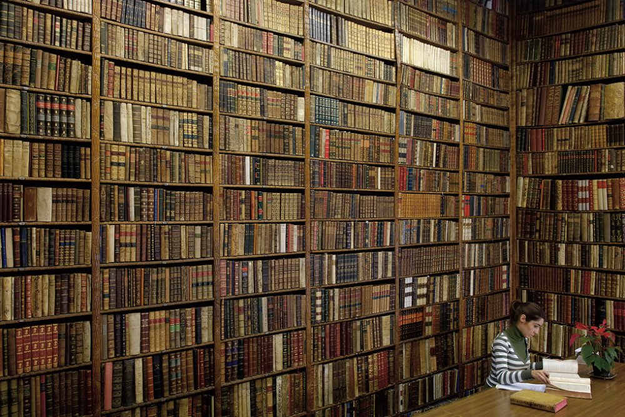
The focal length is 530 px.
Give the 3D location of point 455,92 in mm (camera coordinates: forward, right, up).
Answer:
(4551, 1237, 997)

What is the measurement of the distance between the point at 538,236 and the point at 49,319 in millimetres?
4066

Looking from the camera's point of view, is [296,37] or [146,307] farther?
[296,37]

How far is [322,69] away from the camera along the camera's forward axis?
12.1 ft

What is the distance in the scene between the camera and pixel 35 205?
264cm

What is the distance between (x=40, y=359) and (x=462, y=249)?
3336mm

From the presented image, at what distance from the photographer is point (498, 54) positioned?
16.2ft

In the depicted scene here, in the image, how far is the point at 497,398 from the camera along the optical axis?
2.62 metres

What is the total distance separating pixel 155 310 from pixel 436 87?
9.35ft

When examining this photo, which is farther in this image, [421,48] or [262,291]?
[421,48]

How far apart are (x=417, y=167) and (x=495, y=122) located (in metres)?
1.16

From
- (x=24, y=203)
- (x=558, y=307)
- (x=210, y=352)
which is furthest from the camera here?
(x=558, y=307)

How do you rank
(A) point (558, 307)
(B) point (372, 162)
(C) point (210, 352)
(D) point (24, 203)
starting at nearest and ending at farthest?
(D) point (24, 203), (C) point (210, 352), (B) point (372, 162), (A) point (558, 307)

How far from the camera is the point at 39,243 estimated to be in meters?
2.66

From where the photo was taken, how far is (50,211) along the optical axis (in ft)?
8.81

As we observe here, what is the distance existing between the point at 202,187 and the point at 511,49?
340cm

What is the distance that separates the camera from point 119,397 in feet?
9.34

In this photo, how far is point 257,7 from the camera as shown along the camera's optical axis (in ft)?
11.1

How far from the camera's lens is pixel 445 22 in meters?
4.49

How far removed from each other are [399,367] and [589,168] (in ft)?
7.76

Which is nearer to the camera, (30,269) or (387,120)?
(30,269)

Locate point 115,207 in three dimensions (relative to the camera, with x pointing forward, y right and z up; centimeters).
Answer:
(286, -107, 0)

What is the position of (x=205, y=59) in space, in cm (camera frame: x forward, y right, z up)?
(319, -64, 90)
